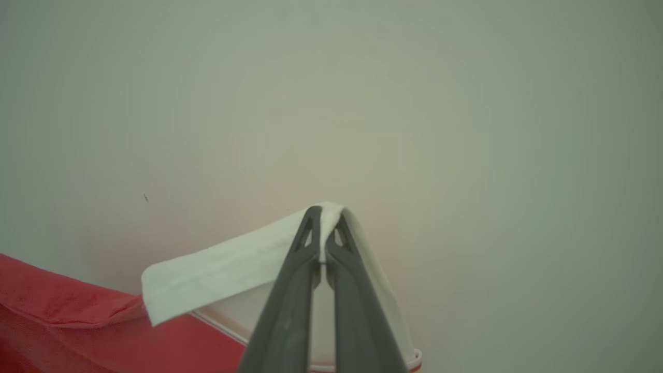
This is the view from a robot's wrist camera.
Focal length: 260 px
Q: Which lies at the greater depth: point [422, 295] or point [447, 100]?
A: point [422, 295]
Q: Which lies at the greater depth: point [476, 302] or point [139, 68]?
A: point [139, 68]
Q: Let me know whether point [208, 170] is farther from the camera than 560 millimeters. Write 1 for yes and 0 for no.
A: 0
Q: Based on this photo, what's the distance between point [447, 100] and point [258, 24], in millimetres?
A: ~165 millimeters
